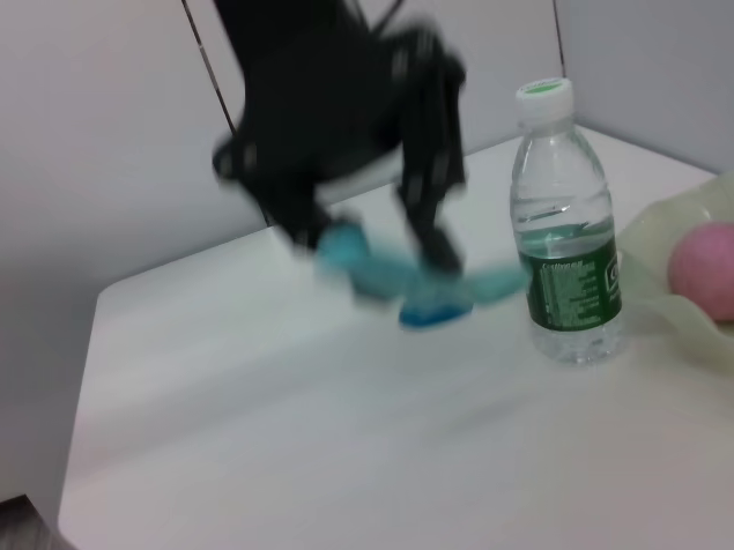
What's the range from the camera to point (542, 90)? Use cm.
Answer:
39.0 cm.
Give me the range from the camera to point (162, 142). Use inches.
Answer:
30.1 in.
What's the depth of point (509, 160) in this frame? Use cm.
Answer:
81.3 cm.
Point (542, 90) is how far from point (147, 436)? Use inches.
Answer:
14.4 in.
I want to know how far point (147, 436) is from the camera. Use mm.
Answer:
520 mm.
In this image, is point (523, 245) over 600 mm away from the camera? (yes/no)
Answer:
No.
